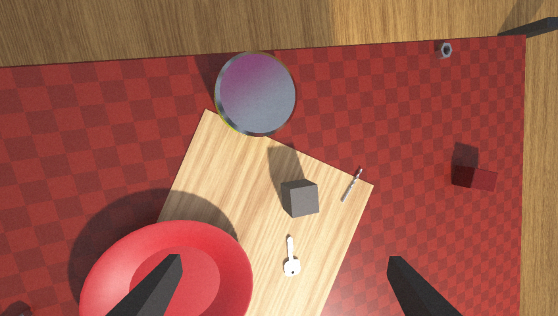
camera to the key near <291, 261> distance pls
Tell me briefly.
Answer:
The scene depth at the key near <291, 261> is 30.2 cm.
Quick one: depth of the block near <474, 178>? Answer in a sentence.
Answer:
The distance from the camera to the block near <474, 178> is 35.3 cm.
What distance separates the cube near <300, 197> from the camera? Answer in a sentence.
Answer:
In this image, the depth of the cube near <300, 197> is roughly 26.2 cm.
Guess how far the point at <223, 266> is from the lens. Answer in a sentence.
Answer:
The z-distance from the camera to the point at <223, 266> is 27.1 cm.
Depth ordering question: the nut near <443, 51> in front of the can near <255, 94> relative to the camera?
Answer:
No.
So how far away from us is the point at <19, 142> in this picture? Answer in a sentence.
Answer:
By my estimate, the point at <19, 142> is 20.9 cm from the camera.
